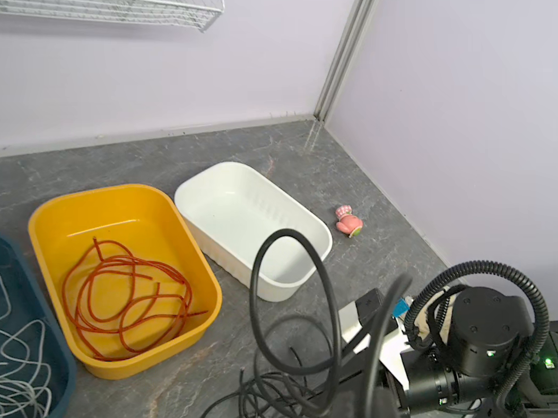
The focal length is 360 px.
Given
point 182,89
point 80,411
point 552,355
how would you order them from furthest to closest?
point 182,89, point 80,411, point 552,355

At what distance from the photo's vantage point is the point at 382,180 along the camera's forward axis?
905mm

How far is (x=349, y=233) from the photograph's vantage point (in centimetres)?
70.3

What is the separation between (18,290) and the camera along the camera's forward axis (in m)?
0.506

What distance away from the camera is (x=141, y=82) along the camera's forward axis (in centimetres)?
72.4

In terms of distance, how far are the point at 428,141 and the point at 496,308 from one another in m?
0.563

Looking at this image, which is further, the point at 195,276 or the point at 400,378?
the point at 195,276

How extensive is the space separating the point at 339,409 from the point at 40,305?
0.453m

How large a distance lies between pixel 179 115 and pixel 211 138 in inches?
3.00

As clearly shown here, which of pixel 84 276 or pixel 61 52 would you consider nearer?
pixel 84 276

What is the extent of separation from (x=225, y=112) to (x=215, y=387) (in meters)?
0.567

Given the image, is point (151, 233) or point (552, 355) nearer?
point (552, 355)

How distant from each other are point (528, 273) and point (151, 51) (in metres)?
0.829

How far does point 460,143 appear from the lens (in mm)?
716

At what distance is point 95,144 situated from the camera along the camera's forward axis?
0.722m

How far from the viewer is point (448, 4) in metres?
0.674

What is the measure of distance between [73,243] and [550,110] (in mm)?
798

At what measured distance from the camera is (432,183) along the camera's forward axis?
78.9cm

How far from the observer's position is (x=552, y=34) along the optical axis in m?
0.541

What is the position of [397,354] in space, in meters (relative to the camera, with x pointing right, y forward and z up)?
(0.119, 0.339, -0.136)

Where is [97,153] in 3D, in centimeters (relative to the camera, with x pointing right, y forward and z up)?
(-30.1, 70.1, 9.0)

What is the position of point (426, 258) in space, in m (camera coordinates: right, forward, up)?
(0.327, 0.743, -0.103)

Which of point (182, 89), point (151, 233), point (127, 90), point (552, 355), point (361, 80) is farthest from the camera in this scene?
point (361, 80)
